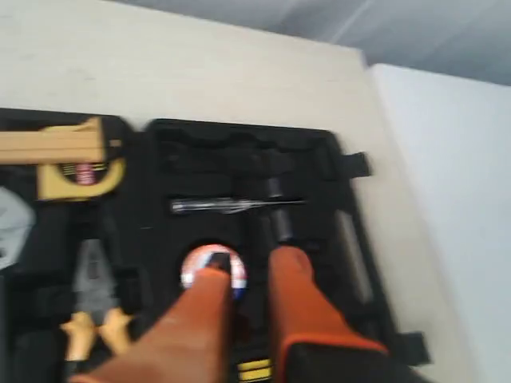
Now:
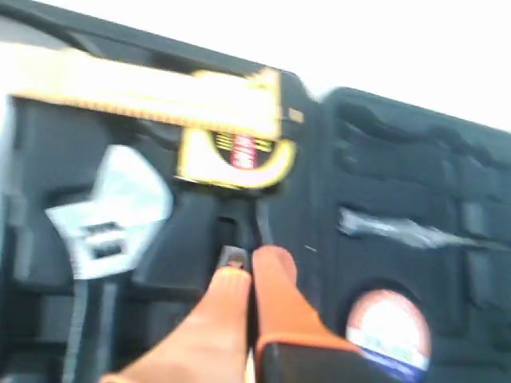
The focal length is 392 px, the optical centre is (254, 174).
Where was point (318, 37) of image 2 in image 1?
[115, 90]
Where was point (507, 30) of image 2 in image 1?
[266, 60]
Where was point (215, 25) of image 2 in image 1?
[27, 97]
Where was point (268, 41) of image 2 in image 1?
[74, 99]
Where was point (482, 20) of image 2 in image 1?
[245, 56]
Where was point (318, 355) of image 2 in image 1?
on the gripper
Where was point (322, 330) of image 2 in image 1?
on the gripper
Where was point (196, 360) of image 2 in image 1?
on the gripper
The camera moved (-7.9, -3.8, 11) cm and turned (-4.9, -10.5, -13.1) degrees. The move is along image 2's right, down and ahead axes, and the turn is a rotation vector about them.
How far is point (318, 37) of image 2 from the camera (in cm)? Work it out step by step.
Match in image 1: (115, 90)
Lens distortion: small
Without the rotation = (115, 90) rotated by (4.9, 10.5, 13.1) degrees = (214, 38)
Parallax in x = 214 − 318 = -104 px
Pixels from centre = 214 − 254 = -40 px
Depth = (focal length × move right − pixels from centre × move ahead) ÷ parallax = (392 × (-7.9) − (-40) × 11) ÷ (-104) = (-3096.8 − (-440)) ÷ (-104) = -2656.8 ÷ (-104) = 25.5 cm
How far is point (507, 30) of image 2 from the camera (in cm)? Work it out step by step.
Match in image 1: (266, 60)
Lens distortion: small
Without the rotation = (266, 60) rotated by (4.9, 10.5, 13.1) degrees = (371, 33)
Parallax in x = 371 − 507 = -136 px
Pixels from centre = 371 − 254 = 117 px
Depth = (focal length × move right − pixels from centre × move ahead) ÷ parallax = (392 × (-7.9) − 117 × 11) ÷ (-136) = (-3096.8 − 1287) ÷ (-136) = -4383.8 ÷ (-136) = 32.2 cm
